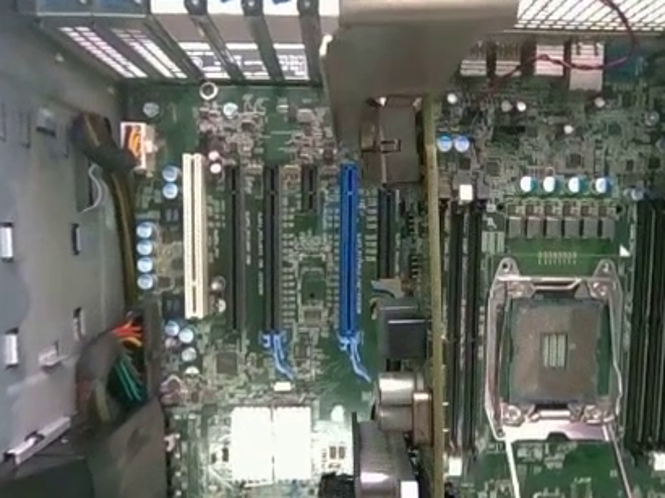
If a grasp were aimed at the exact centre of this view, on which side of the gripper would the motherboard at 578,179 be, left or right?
right
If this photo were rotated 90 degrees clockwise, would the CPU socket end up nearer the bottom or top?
bottom
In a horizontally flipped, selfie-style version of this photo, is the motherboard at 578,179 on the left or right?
left
